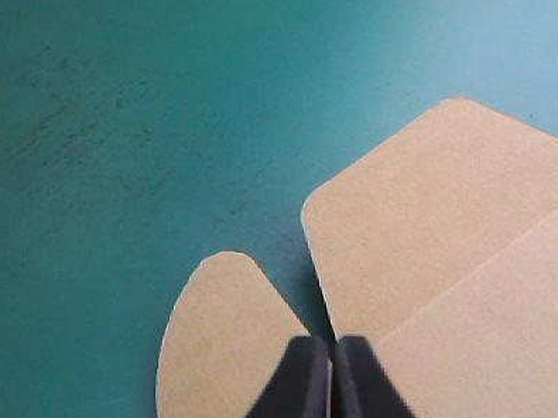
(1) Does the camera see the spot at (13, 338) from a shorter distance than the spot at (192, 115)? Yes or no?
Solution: yes
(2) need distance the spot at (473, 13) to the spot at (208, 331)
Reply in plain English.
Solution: The vector from the spot at (473, 13) to the spot at (208, 331) has a length of 13.8 inches.
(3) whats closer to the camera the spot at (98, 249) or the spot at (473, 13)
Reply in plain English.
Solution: Looking at the spot at (98, 249) and the spot at (473, 13), the camera sits closer to the spot at (98, 249).
